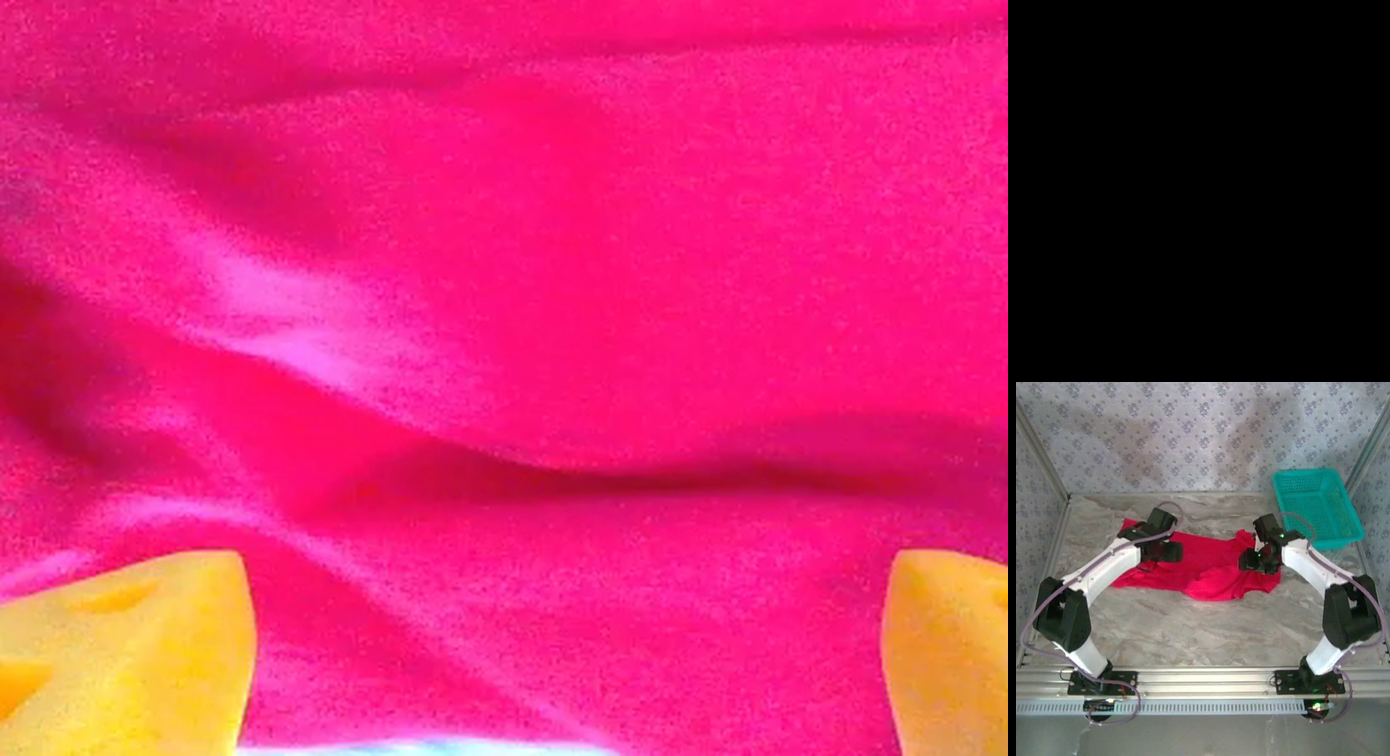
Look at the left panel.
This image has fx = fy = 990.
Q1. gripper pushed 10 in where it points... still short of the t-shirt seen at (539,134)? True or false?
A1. False.

